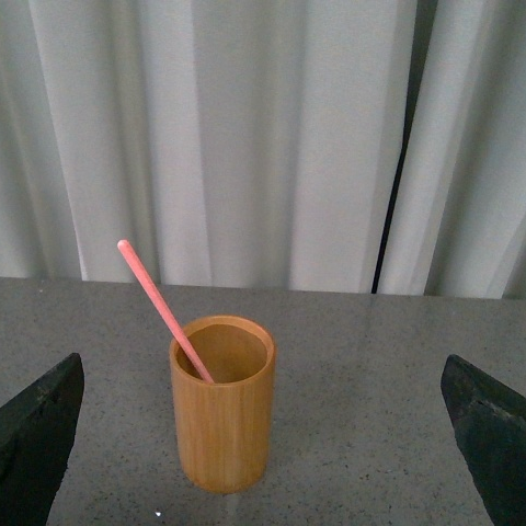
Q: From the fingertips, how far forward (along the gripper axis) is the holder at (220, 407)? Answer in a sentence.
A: Moving straight along its axis, the tool tip reaches the level of the holder at (220, 407) after 5.5 in.
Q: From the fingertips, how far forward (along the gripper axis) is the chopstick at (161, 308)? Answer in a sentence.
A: Moving straight along its axis, the tool tip reaches the level of the chopstick at (161, 308) after 7.3 in.
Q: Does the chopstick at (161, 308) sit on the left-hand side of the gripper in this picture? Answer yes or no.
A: Yes
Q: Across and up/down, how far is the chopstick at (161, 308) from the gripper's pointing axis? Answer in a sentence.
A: Move the gripper 2.0 in to the left and 4.6 in down.
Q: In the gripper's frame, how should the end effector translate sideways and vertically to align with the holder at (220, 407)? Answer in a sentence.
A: The gripper should go 0.3 in to the left and 6.5 in down.
